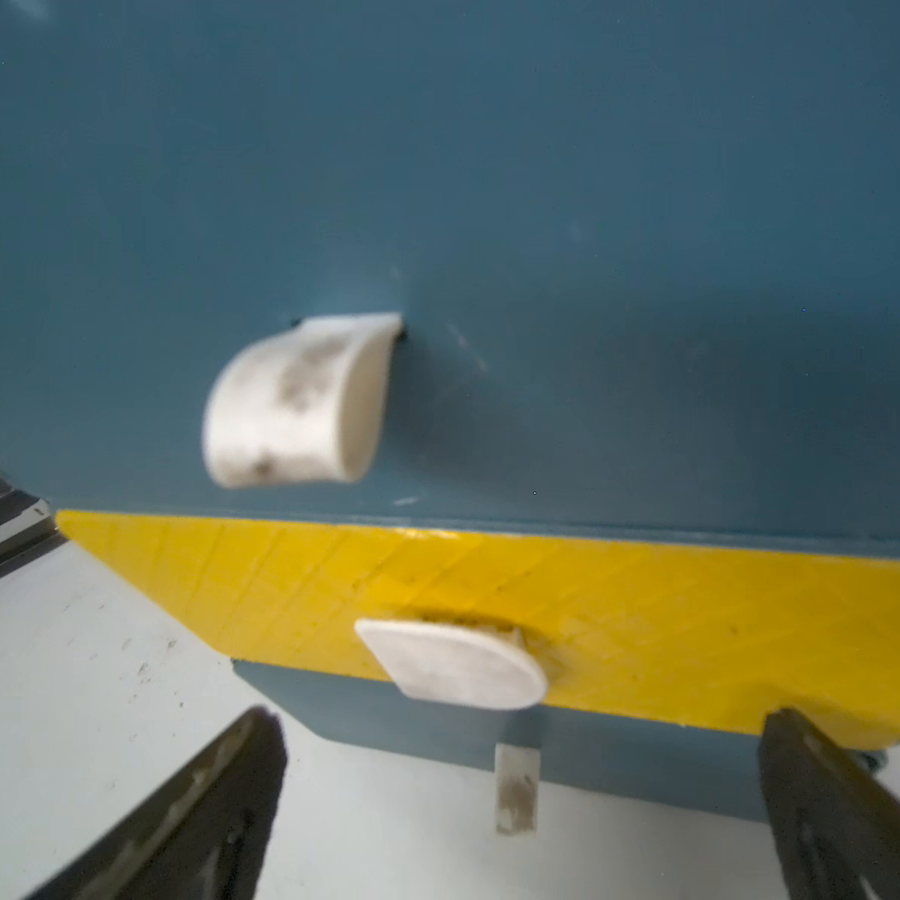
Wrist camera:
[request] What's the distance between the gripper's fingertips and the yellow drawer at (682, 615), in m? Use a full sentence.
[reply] Distance from the claw tips to the yellow drawer at (682, 615) is estimated at 0.039 m.
